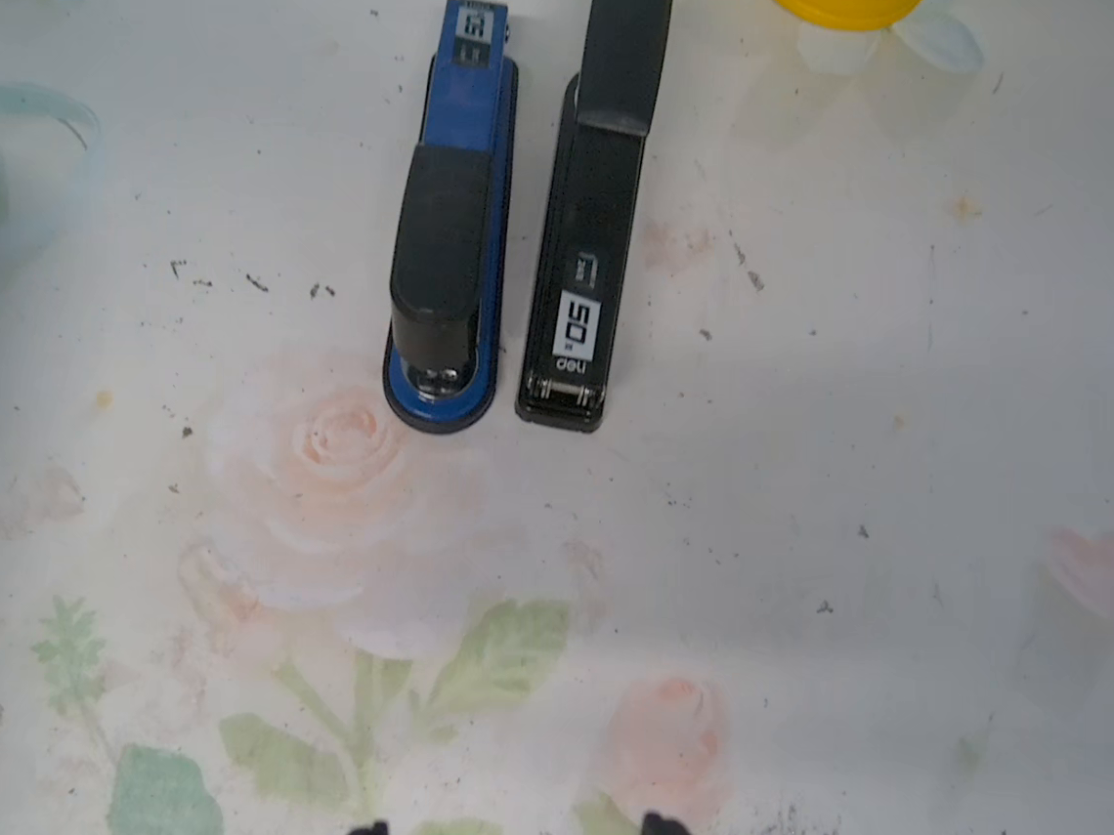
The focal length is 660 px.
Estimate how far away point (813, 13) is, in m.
0.304
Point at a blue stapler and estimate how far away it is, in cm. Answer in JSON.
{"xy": [451, 221], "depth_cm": 20.5}
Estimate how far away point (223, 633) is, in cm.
22.3
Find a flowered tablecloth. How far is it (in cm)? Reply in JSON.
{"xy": [869, 529], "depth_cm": 24.6}
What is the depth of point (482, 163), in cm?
21.4
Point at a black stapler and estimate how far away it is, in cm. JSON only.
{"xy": [598, 202], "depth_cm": 22.2}
